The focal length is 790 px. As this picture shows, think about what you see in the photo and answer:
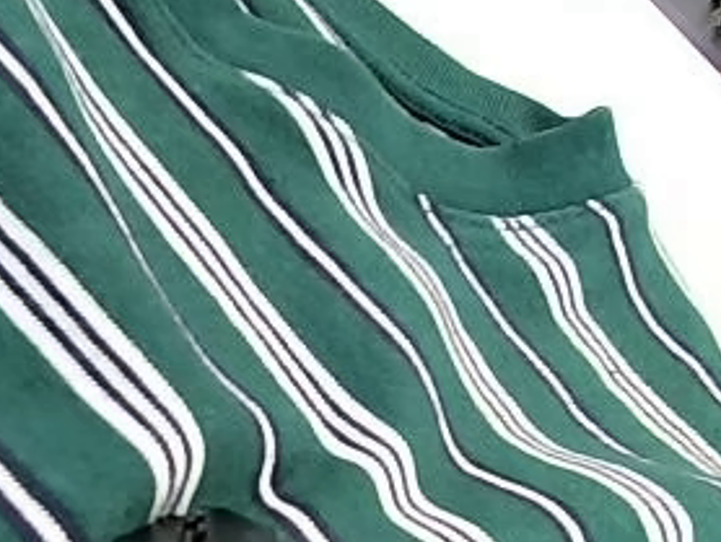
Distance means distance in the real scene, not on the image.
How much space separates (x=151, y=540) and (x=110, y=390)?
22mm

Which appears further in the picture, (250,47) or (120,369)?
(250,47)

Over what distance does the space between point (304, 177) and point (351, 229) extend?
0.53 inches

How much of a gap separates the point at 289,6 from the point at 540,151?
73 mm

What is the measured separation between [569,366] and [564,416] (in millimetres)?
14

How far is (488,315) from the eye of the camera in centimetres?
17.9

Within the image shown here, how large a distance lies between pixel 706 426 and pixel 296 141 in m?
0.13

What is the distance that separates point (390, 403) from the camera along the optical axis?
13.1 cm

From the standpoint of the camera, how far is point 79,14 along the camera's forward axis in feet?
0.54

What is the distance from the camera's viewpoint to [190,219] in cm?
13.0

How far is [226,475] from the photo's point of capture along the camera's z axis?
0.10 metres

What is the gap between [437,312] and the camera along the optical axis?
15.9 cm

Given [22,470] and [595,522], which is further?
[595,522]

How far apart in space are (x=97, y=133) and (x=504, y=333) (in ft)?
0.32

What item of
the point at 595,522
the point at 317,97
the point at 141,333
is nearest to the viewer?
the point at 141,333

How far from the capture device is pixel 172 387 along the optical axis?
9.8cm

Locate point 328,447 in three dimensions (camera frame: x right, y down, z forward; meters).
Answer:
(-0.004, 0.026, 0.115)

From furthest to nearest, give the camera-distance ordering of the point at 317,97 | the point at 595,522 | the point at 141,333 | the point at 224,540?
the point at 317,97 > the point at 595,522 > the point at 141,333 > the point at 224,540

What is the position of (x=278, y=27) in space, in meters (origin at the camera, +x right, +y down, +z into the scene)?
(-0.020, -0.056, 0.199)

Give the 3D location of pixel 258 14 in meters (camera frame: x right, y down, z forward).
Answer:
(-0.025, -0.060, 0.203)

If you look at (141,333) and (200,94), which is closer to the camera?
(141,333)

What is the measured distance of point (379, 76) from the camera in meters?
0.23

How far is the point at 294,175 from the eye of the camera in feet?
0.51
